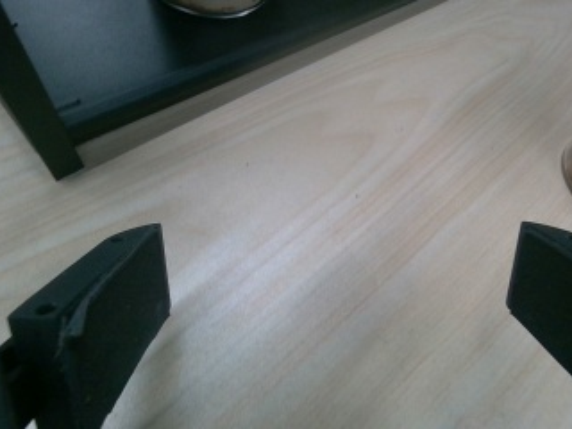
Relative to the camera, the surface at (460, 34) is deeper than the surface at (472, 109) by 3.2 cm.
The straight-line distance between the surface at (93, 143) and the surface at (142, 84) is 2.8 cm.
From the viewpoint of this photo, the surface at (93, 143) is 14.3 cm away.
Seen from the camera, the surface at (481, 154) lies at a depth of 17.0 cm.
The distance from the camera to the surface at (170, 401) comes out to 10.6 cm.
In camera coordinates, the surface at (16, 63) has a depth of 9.6 cm.
